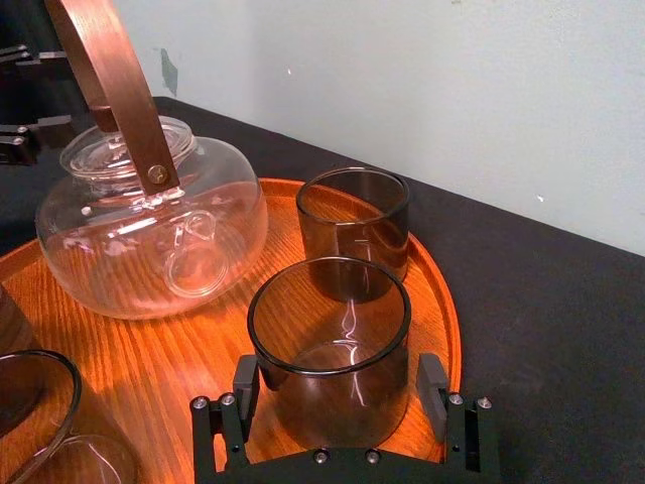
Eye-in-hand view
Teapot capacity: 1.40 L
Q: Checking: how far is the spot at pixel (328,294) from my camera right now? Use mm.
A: 198mm
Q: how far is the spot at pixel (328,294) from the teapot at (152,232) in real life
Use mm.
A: 99mm
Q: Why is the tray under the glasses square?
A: It isn't square; it's round.
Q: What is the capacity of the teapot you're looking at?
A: The teapot's capacity is 1.40 L.
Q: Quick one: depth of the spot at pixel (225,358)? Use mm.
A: 219mm
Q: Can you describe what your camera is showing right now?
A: A black gripper is positioned around a dark tinted glass on a round wooden tray, which also holds a clear glass teapot and other tinted glasses, on a black surface beside a pale wall.
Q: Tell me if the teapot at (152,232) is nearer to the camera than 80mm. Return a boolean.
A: false
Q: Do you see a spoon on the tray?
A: No, there is no spoon on the tray.
